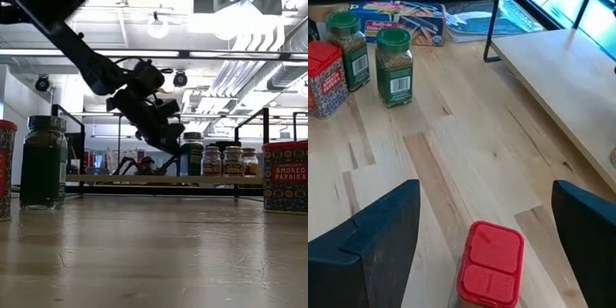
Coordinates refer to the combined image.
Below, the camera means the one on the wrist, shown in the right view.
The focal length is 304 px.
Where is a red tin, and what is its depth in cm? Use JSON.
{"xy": [488, 263], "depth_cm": 24.1}
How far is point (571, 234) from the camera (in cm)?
9.0
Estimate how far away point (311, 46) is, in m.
0.397
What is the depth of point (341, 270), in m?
0.051
